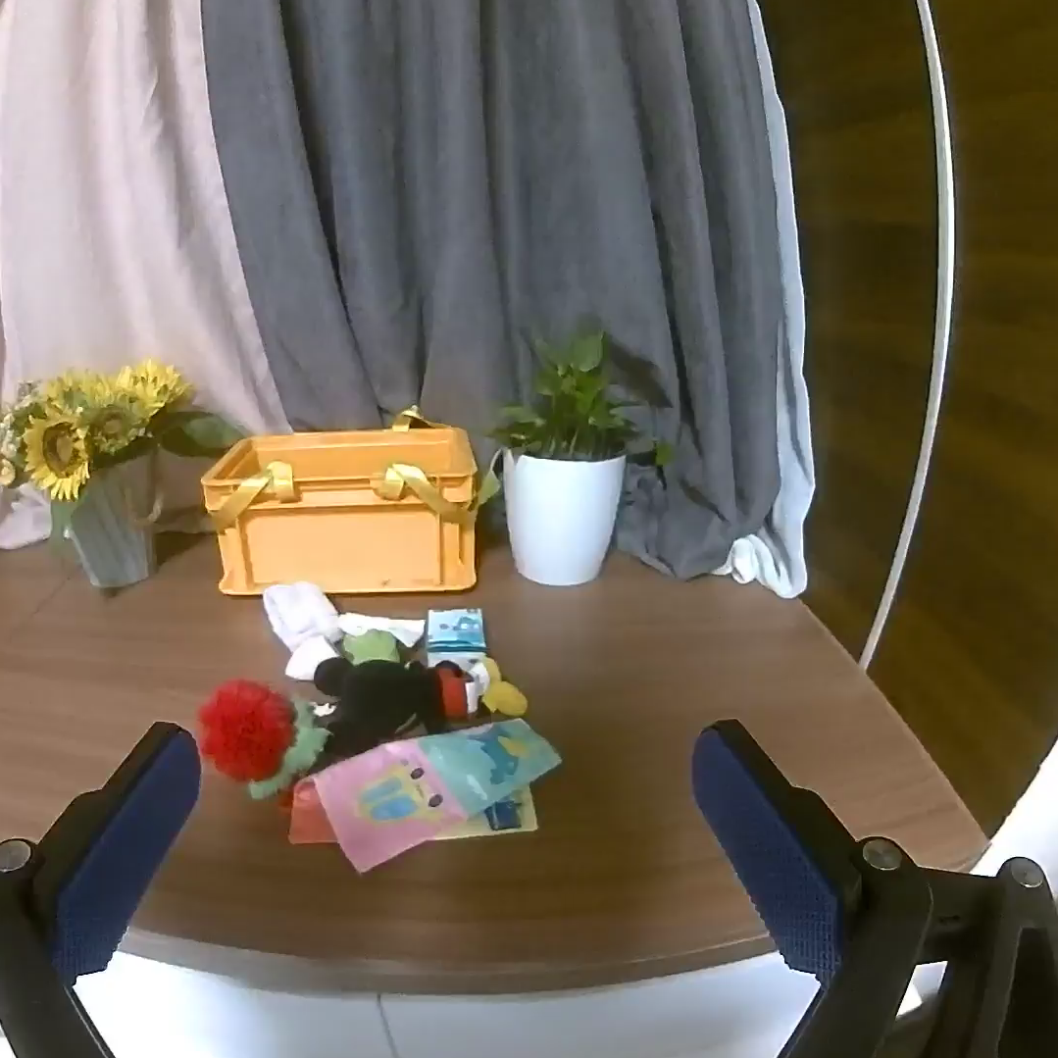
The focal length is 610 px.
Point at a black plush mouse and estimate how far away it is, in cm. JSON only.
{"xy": [387, 699], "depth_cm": 44.8}
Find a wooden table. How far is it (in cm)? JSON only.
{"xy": [681, 709], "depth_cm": 48.0}
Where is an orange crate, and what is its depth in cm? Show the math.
Position in the image: (345, 513)
Opposite edges: (208, 512), (478, 508)
Span in pixels = sqrt((478 - 208)^2 + (512 - 508)^2) = 270 px
Physical span ≈ 28.5 cm
Distance from the camera = focal length * physical span / span in pixels = 610 * 28.5 / 270 = 64.4 cm
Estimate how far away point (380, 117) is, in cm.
58.7
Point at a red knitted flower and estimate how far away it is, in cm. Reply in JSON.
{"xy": [245, 726], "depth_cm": 40.1}
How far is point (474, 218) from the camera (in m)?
0.603
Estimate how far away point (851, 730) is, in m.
0.428
